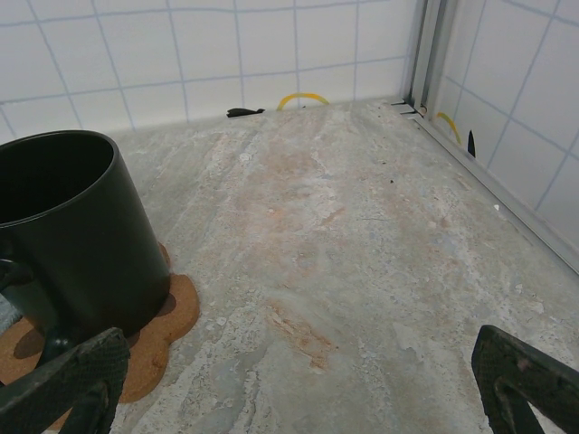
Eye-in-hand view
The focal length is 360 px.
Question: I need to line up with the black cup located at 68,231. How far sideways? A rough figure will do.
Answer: left 10 cm

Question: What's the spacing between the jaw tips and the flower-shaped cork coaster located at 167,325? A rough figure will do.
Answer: ~14 cm

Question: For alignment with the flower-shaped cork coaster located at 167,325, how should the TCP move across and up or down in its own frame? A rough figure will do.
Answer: left 8 cm, down 8 cm

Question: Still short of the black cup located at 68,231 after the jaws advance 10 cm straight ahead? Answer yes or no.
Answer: no

